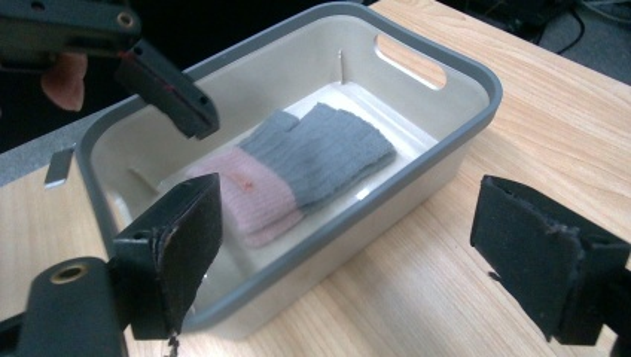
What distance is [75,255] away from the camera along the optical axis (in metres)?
0.281

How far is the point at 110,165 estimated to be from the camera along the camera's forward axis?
10.10 inches

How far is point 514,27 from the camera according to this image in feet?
4.164

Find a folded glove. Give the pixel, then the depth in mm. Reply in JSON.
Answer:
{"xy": [298, 174], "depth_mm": 264}

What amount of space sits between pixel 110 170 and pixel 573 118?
0.415 m

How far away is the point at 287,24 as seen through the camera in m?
0.299

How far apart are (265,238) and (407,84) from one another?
0.187 metres

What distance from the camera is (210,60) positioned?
277 millimetres

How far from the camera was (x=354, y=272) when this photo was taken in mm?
244

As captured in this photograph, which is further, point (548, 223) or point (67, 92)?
point (67, 92)

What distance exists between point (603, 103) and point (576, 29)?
1.403 meters

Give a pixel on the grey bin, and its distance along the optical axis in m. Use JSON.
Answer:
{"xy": [476, 82], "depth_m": 0.234}

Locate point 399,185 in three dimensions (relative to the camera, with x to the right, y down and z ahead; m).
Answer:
(0.049, 0.004, 0.187)

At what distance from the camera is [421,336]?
0.213 m

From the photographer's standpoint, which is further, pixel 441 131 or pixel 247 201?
pixel 441 131

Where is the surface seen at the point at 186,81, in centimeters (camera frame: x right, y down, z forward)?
(-5.1, -3.9, 12.8)

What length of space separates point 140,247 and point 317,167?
215 mm

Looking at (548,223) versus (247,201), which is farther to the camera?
(247,201)

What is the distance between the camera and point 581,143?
28.8 centimetres
